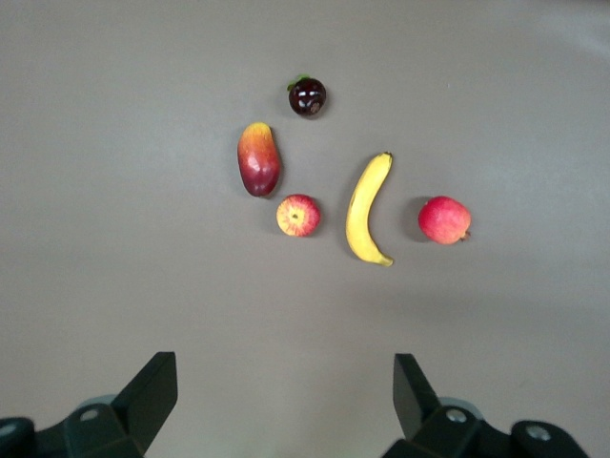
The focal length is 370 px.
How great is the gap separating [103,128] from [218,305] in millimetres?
382

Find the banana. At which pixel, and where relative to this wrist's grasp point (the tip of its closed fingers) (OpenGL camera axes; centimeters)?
[367, 209], offset (10.8, 10.1, -44.5)

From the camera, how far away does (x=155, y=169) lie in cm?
66.2

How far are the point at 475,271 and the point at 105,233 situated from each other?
0.672 m

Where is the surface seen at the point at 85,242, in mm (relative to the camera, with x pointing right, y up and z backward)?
(-417, -18, -687)

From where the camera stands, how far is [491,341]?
25.60 inches

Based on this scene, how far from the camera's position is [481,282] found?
0.640 m

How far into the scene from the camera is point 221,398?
0.702 m

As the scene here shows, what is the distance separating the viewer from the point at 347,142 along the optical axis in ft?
2.074

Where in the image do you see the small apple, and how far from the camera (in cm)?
[298,215], 59.1 cm

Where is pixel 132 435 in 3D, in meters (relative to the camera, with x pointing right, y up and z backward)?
(-0.056, -0.065, -0.118)

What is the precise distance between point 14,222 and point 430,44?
2.672ft

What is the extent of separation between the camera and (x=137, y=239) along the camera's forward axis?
2.228ft

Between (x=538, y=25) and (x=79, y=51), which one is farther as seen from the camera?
(x=79, y=51)

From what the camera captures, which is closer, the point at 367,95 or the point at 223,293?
the point at 367,95

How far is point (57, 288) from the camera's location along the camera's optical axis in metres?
0.702

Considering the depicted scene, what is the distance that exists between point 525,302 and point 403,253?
22.9cm

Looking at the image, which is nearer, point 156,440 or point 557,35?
point 557,35

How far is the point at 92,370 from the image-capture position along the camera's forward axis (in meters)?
0.716
